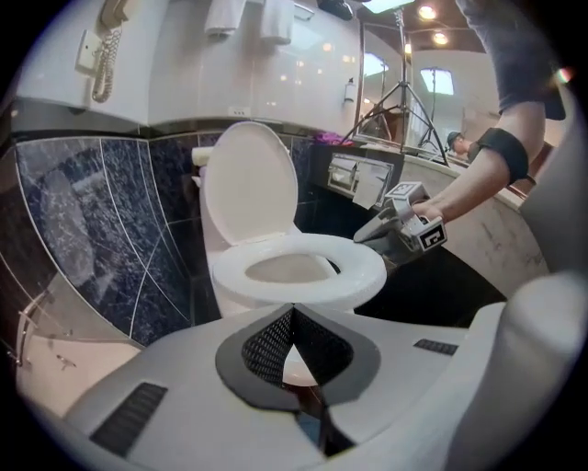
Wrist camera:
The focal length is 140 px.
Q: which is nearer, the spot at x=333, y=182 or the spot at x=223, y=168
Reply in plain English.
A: Of the spot at x=333, y=182 and the spot at x=223, y=168, nearest the camera position is the spot at x=223, y=168.
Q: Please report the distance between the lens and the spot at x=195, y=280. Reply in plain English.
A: The estimated depth of the spot at x=195, y=280 from the camera is 31.3 inches.
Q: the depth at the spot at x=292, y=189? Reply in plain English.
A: From the lens, the spot at x=292, y=189 is about 22.2 inches away.
